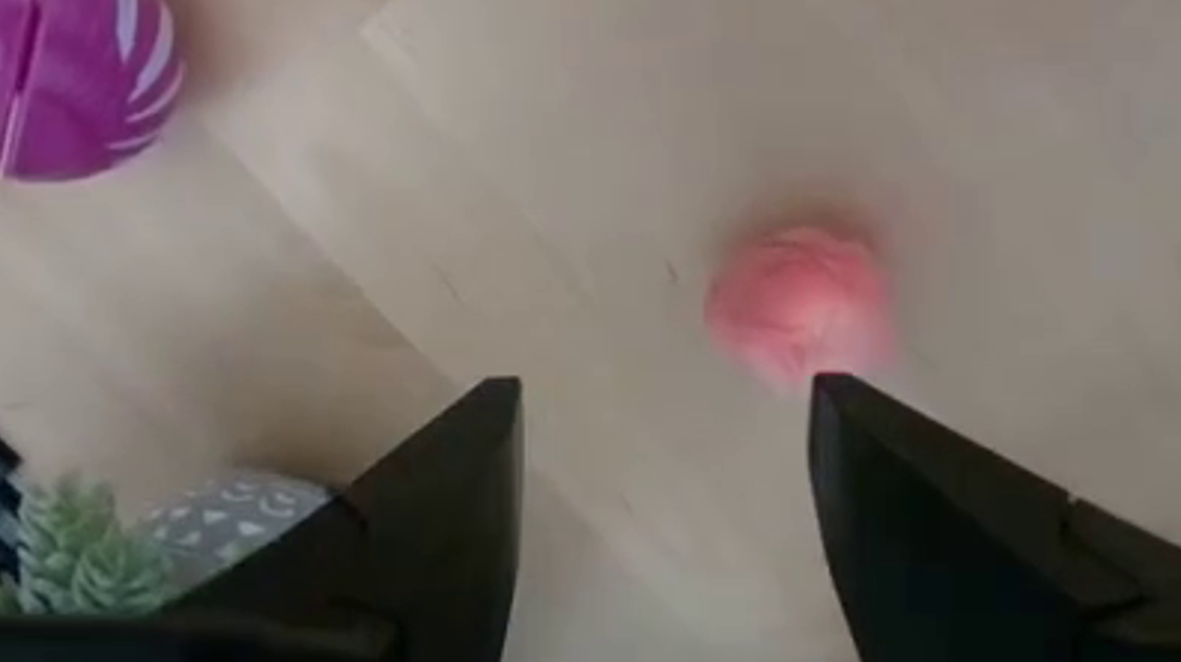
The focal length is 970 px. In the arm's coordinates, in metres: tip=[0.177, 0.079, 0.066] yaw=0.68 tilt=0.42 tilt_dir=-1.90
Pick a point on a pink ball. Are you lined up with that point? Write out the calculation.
Pink ball: pixel (797, 302)
Spot straight below the gripper: (785, 140)
Gap right in the image ≈ 0.008 m
Gap up in the image ≈ -0.021 m
Image right, in the arm's axes = (cos(yaw), sin(yaw)) = (cos(0.68), sin(0.68)) = (0.778, 0.629)
Image up, in the arm's axes = (-sin(yaw), cos(yaw)) = (-0.629, 0.778)
Move = gap right × image right + gap up × image up = 0.008 × (0.778, 0.629) + (-0.021) × (-0.629, 0.778) = (0.019, -0.011) m
Goal = tip + move = (0.177, 0.079) + (0.019, -0.011) = (0.196, 0.068) m
Distance to move = √(0.019² + (-0.011)²) = 0.022 m
Lined up (within 0.02 m)? 0.022 ≥ 0.02, so no
